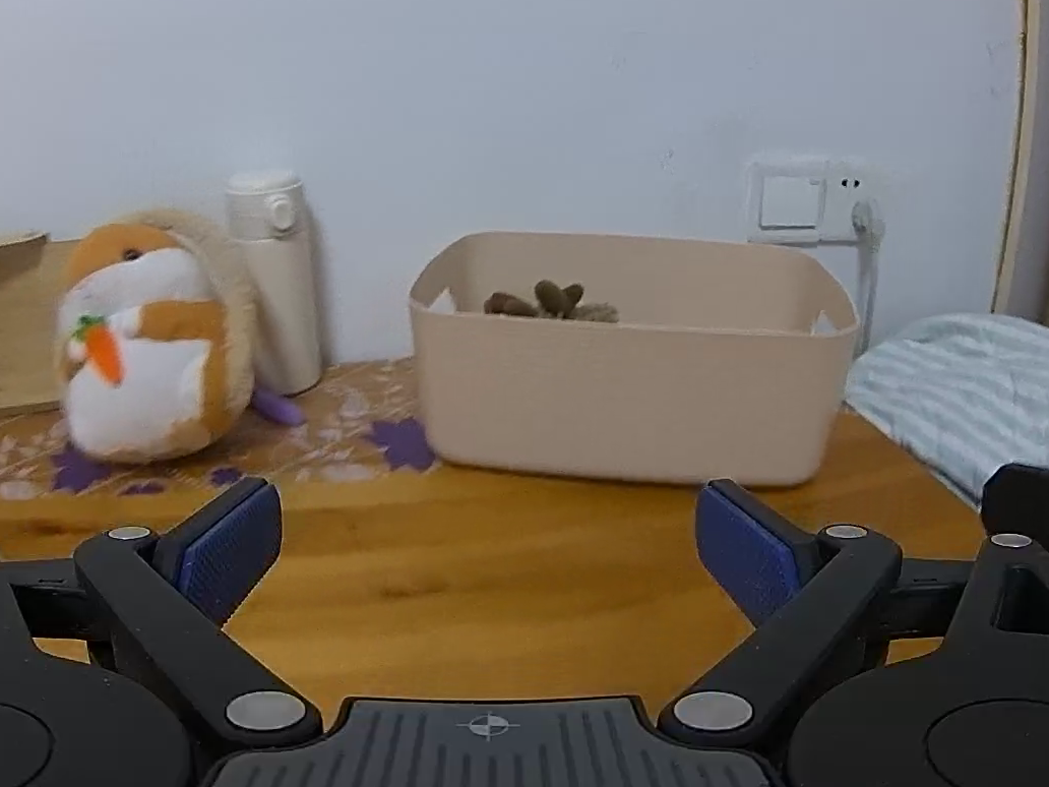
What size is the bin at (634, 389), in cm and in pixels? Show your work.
Real size ≈ 27.3 cm
Opposite edges: (412, 346), (848, 370)
Apparent size = √((848 - 412)² + (370 - 346)²) = 437 px
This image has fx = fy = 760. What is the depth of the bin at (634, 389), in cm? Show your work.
Depth = focal length · real size / apparent size = 760 · 27.3 / 437 = 47.5 cm
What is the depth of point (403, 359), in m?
0.680
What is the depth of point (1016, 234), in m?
0.773
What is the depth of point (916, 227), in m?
0.757
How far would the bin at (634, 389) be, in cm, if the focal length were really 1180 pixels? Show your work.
Depth = focal length · real size / apparent size = 1180 · 27.3 / 437 = 73.7 cm
